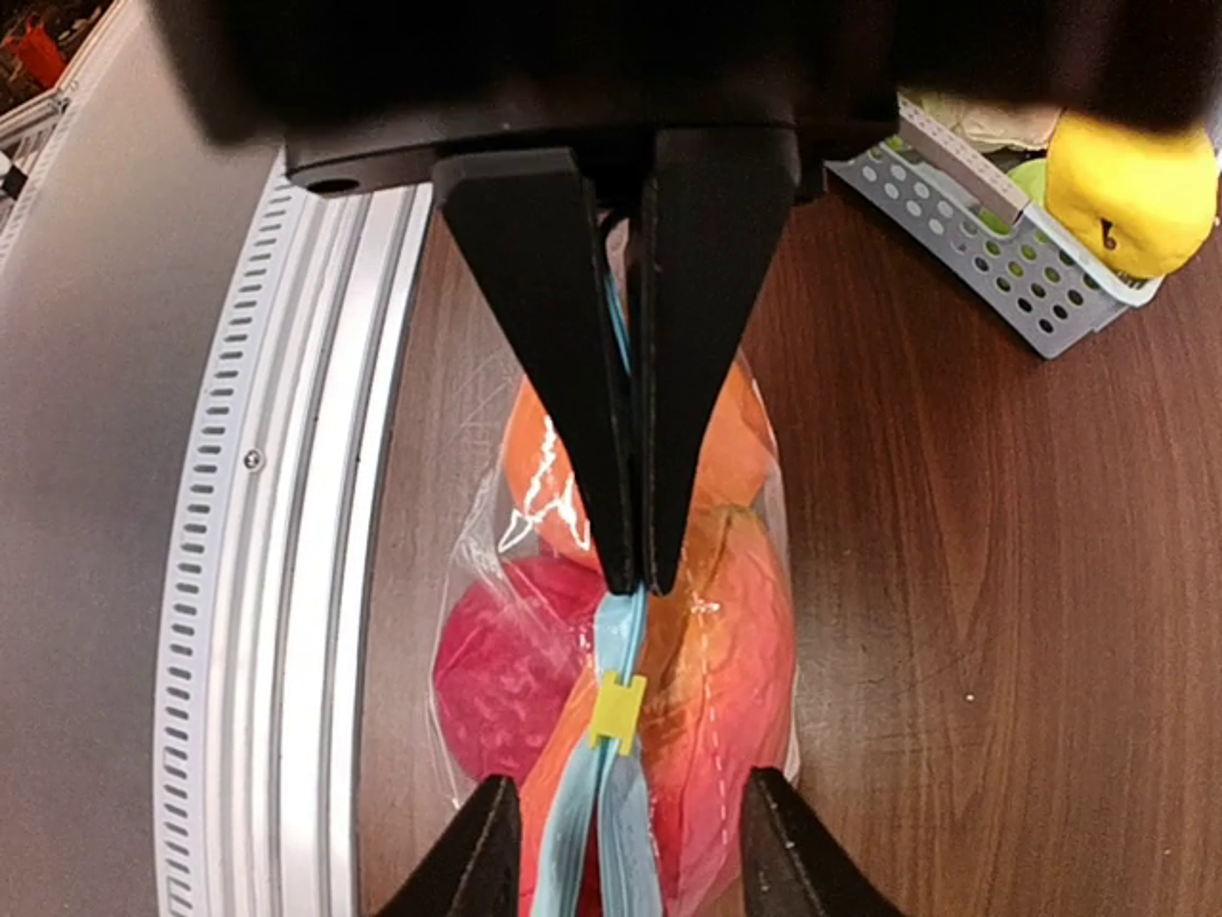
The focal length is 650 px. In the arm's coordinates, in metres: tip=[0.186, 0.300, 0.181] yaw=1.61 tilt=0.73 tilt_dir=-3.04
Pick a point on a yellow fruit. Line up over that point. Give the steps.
Yellow fruit: pixel (1135, 191)
Where the gripper would land: (634, 786)
Offset right in the picture ≈ 0.181 m
Offset up in the picture ≈ 0.161 m
Picture right, in the arm's axes = (cos(yaw), sin(yaw)) = (cos(1.61), sin(1.61)) = (-0.039, 0.999)
Picture up, in the arm's axes = (-sin(yaw), cos(yaw)) = (-0.999, -0.039)
Move = offset right × picture right + offset up × picture up = 0.181 × (-0.039, 0.999) + 0.161 × (-0.999, -0.039) = (-0.168, 0.175) m
New position = tip + move = (0.186, 0.300) + (-0.168, 0.175) = (0.018, 0.475) m
Length of the move = √((-0.168)² + 0.175²) = 0.243 m
Lined up already (within 0.02 m)? 0.243 ≥ 0.02, so no
